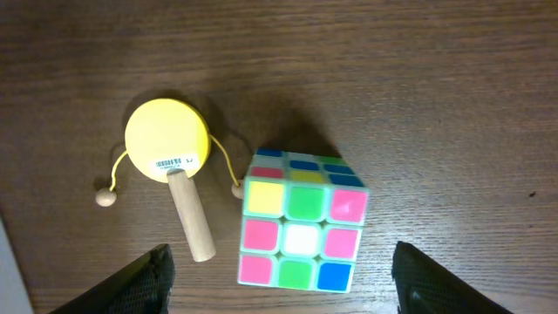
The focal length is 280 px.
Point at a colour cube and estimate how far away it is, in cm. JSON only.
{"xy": [305, 204], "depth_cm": 12.8}
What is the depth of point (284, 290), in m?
0.206
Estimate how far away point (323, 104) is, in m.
0.173
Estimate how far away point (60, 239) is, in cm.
19.7
